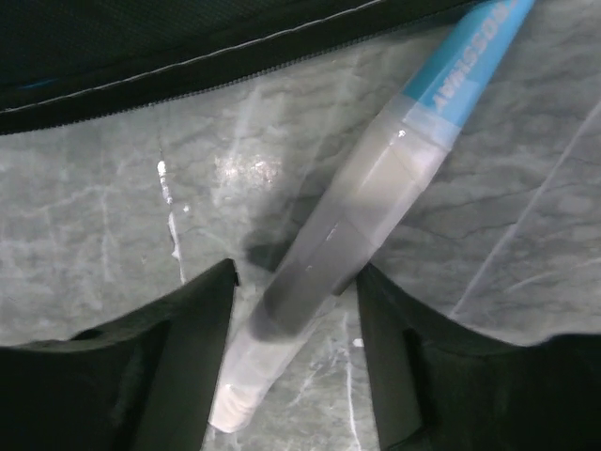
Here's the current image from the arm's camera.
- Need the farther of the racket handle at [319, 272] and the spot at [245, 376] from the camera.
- The spot at [245, 376]
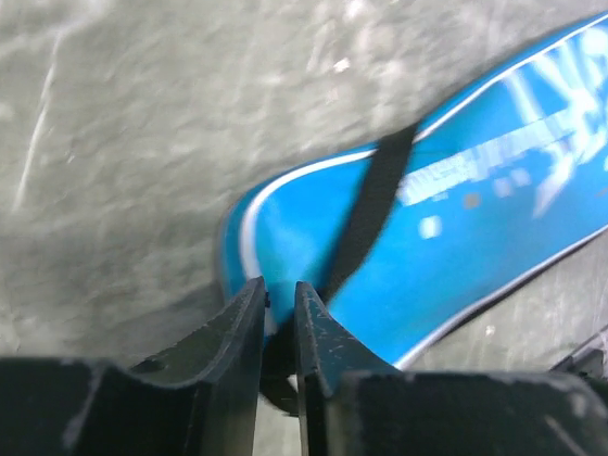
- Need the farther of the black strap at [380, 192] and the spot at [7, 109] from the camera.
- The black strap at [380, 192]
